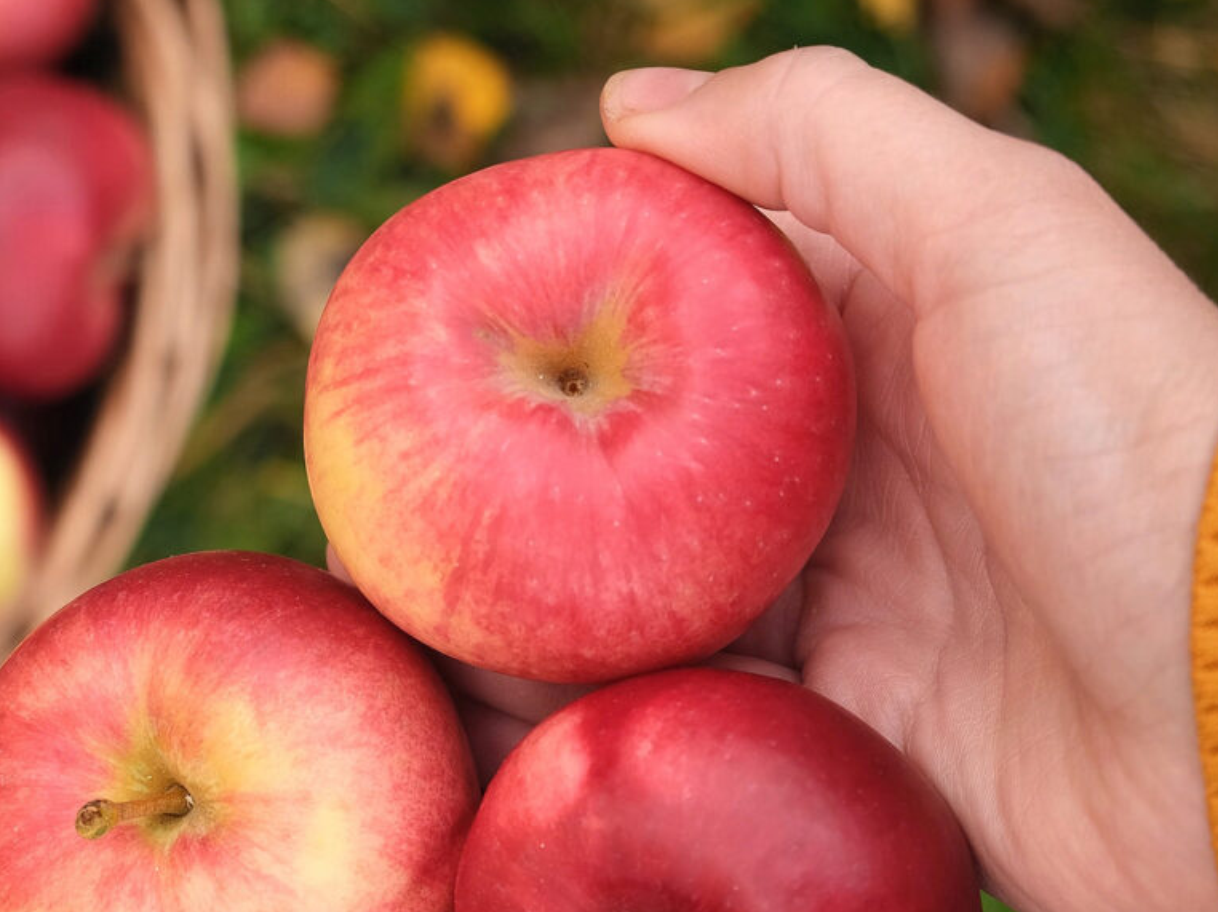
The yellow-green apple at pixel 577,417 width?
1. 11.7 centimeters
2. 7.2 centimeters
2. 7.2 centimeters
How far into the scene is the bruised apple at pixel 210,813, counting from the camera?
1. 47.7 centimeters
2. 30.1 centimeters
2. 30.1 centimeters
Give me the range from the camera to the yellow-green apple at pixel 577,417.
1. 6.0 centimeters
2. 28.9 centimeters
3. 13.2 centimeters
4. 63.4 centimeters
2. 28.9 centimeters
